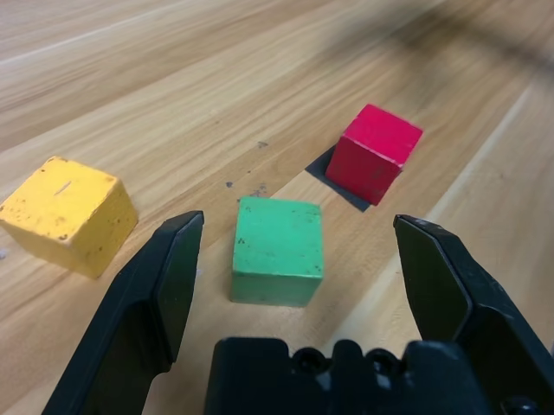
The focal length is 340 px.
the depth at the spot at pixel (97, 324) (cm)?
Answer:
7.0 cm.
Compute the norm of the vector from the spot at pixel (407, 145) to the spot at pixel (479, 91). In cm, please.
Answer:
17.3 cm.
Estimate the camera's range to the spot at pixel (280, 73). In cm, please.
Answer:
28.4 cm.
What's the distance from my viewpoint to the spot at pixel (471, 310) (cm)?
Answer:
7.6 cm.
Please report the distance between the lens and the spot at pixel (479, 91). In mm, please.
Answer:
309 mm.
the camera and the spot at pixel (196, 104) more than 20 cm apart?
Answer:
Yes.
